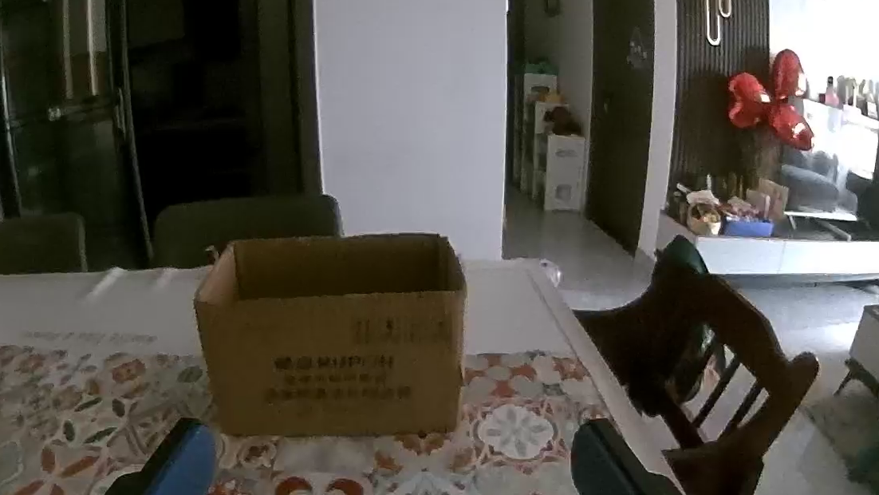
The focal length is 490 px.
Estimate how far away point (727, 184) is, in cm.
219.0
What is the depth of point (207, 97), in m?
1.61
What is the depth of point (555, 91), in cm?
386.1
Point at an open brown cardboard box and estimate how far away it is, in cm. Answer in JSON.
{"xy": [335, 335], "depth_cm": 40.3}
